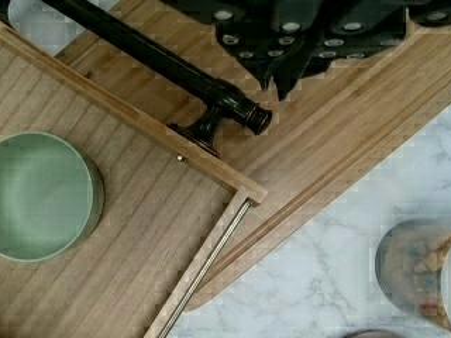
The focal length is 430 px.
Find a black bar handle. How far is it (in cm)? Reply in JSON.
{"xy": [167, 64], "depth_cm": 37.7}
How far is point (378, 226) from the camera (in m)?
0.423
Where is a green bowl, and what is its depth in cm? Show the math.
Location: (33, 195)
Opposite edges: (5, 139), (61, 251)
Size in pixels = sqrt((61 - 5)^2 + (251 - 139)^2) = 125 px
True size: about 11.6 cm
Depth = focal length * true size / size in pixels = 430 * 11.6 / 125 = 39.9 cm
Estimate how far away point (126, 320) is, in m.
0.412
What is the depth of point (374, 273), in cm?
41.8
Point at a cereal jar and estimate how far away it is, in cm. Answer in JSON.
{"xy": [427, 275], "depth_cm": 31.0}
